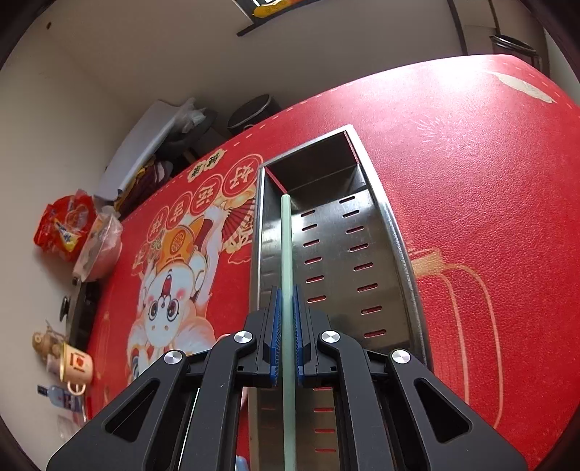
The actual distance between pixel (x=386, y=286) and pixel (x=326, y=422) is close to 10.0 cm.
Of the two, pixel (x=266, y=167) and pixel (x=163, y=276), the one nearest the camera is pixel (x=266, y=167).
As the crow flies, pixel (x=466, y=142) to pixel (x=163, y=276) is 40.1 cm.
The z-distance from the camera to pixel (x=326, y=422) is 10.7 cm.
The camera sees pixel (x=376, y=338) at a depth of 12.2 cm.
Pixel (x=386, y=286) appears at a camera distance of 13.6 cm.
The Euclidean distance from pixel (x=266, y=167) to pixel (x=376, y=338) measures 17.1 cm.
